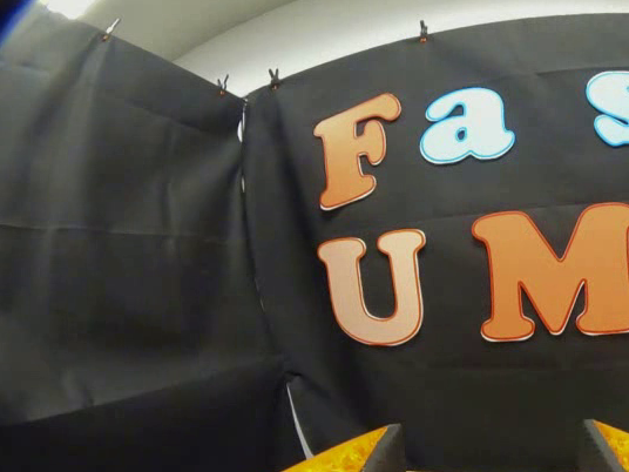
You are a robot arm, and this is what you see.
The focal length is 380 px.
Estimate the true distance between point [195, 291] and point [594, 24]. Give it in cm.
As the crow flies, point [195, 291] to point [594, 24] is 129.9 centimetres.

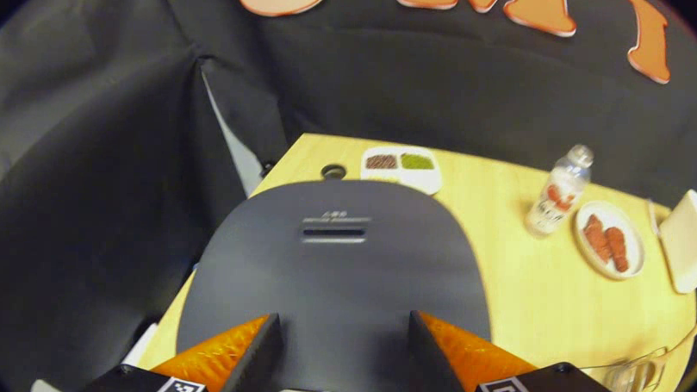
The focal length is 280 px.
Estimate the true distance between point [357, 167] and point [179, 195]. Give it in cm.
As the crow flies, point [357, 167] to point [179, 195] is 59.1 centimetres.

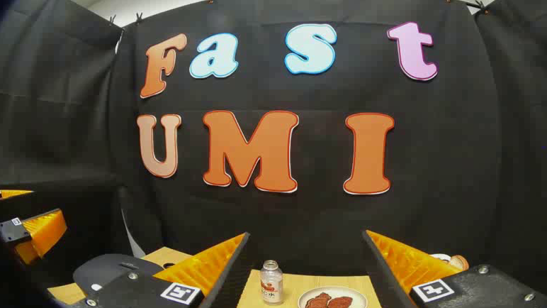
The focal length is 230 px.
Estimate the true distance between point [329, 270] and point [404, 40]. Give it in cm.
As the crow flies, point [329, 270] to point [404, 40] is 102.8 centimetres.

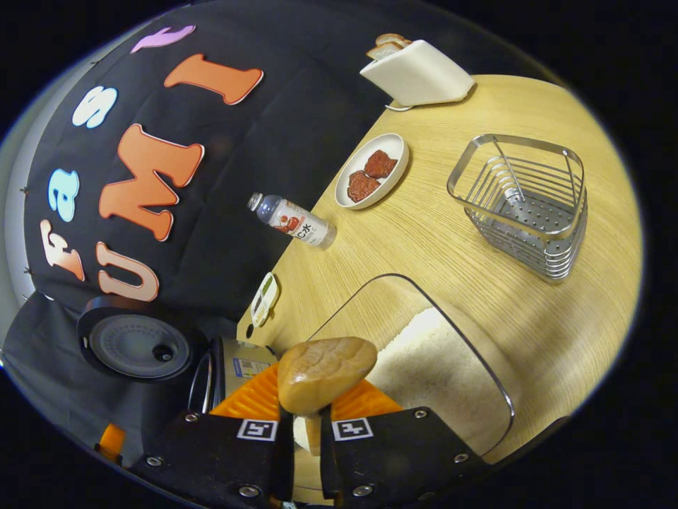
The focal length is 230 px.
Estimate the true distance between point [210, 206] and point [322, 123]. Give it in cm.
As the crow flies, point [210, 206] to point [322, 123] is 42.4 centimetres.

